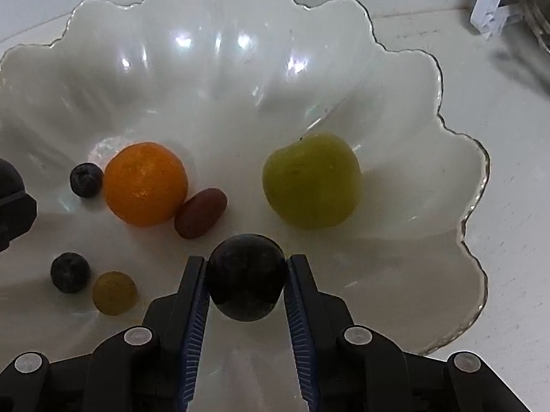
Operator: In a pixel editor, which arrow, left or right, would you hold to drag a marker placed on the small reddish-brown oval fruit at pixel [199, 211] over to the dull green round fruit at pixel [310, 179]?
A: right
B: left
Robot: A
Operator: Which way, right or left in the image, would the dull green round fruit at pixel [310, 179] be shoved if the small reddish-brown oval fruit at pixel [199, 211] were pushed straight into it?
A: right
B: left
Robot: A
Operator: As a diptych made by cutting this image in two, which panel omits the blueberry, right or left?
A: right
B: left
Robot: A
